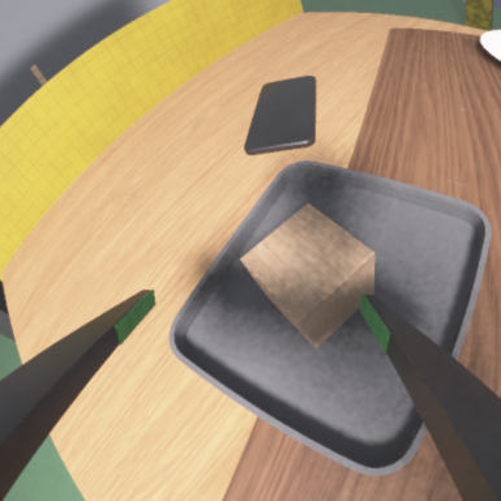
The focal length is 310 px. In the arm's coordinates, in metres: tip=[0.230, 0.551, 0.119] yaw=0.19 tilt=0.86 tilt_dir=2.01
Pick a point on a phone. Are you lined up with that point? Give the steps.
Phone: at (283, 116)
Spot straight below the gripper: (280, 330)
Offset right in the picture: about 0.002 m
Offset up in the picture: about 0.225 m
Picture right, in the arm's axes = (cos(yaw), sin(yaw)) = (cos(0.19), sin(0.19)) = (0.982, 0.189)
Picture up, in the arm's axes = (-sin(yaw), cos(yaw)) = (-0.189, 0.982)
Move = offset right * picture right + offset up * picture up = 0.002 * (0.982, 0.189) + 0.225 * (-0.189, 0.982) = (-0.041, 0.221) m
Goal = tip + move = (0.230, 0.551) + (-0.041, 0.221) = (0.189, 0.772) m
Length of the move = sqrt((-0.041)^2 + 0.221^2) = 0.225 m
Lined up (within 0.02 m)? 0.225 >= 0.02, so no
